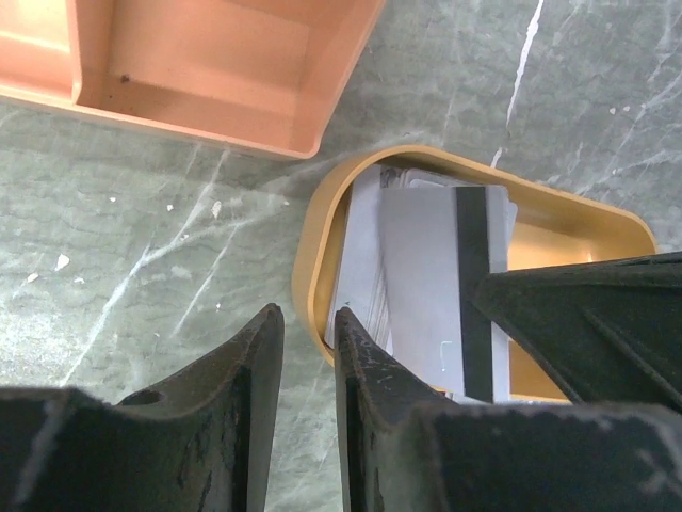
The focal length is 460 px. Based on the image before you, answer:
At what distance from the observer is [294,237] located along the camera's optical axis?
8.69 inches

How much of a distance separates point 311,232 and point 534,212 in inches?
5.10

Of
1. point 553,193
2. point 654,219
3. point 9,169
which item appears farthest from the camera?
point 654,219

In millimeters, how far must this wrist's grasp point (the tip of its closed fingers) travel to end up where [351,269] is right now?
58

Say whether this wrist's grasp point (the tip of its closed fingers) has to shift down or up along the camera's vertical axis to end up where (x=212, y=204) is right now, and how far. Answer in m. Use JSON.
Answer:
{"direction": "up", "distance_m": 0.042}

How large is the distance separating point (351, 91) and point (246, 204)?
0.238ft

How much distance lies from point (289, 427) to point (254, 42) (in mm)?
185

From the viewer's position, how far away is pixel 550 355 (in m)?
0.148

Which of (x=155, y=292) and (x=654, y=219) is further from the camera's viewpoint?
(x=654, y=219)

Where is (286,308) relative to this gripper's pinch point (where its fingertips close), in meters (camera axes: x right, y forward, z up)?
(-0.016, 0.076, -0.007)

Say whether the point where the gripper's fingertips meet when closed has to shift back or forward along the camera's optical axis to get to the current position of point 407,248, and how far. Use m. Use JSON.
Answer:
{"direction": "forward", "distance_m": 0.046}

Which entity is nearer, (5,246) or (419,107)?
(5,246)

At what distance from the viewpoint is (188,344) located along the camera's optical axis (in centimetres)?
21.1

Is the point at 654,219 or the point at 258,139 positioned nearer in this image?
the point at 258,139

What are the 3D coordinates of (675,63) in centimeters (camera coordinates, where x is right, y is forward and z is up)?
(20.2, 28.2, 11.6)

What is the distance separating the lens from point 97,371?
200mm

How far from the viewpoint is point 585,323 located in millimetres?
141

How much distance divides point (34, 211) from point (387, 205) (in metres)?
0.146

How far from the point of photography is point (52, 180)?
182 millimetres

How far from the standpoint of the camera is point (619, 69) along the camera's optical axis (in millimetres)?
269

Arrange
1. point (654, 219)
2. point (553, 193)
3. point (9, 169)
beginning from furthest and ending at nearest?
point (654, 219) > point (553, 193) > point (9, 169)

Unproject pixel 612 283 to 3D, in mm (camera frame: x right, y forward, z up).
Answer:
(78, 133, -8)

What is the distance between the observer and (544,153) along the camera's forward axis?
0.854ft

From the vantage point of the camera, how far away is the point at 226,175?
0.205 m

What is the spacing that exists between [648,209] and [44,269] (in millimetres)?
338

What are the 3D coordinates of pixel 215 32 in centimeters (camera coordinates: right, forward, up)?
(-5.3, 19.1, 9.4)
